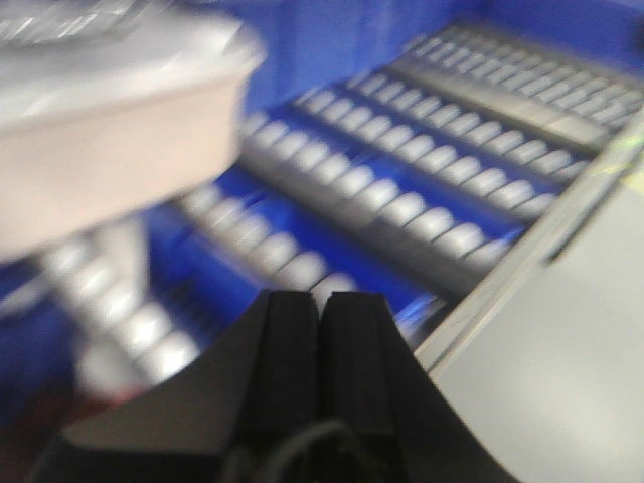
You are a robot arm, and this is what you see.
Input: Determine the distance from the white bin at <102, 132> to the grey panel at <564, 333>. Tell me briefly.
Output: Around 55.3 inches, point to point.
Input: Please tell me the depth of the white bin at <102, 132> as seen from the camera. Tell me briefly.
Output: Maybe 14.7 inches.
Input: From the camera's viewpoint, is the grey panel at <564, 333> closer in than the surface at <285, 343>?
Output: Nope.
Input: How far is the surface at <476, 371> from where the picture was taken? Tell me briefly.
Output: Somewhere near 52.8 inches.
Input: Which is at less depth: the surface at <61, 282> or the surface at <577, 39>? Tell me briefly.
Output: Pretty sure it's the surface at <61, 282>.
